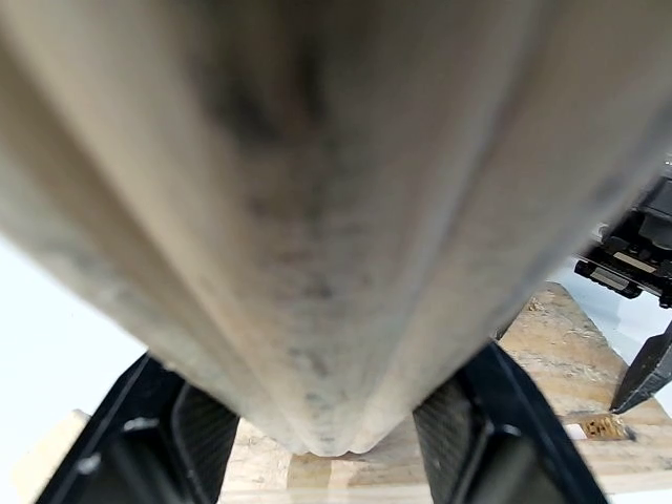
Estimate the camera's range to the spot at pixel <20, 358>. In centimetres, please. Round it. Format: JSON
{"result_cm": 19}
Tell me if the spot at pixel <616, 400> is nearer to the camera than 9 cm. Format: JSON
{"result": false}
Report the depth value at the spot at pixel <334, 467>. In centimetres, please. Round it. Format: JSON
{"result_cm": 10}
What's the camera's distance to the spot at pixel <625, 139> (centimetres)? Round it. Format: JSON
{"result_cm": 3}
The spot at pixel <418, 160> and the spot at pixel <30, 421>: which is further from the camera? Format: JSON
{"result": "spot at pixel <30, 421>"}
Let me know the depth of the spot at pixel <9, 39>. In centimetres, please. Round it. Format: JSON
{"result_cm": 3}
